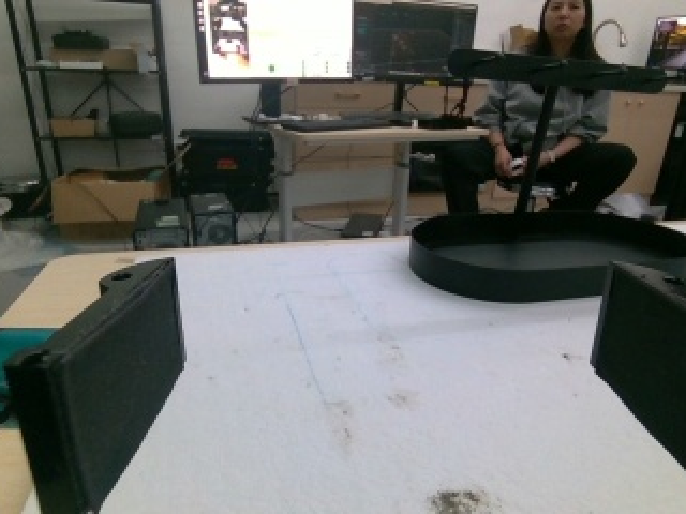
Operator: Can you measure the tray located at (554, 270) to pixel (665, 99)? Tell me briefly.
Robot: I get 11.4 ft.
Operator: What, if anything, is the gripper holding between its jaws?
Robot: Nothing
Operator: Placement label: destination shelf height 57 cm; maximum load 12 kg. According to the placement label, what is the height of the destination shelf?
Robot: 57 cm
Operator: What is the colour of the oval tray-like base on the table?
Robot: Black
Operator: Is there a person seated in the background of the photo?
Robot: Yes, there is.
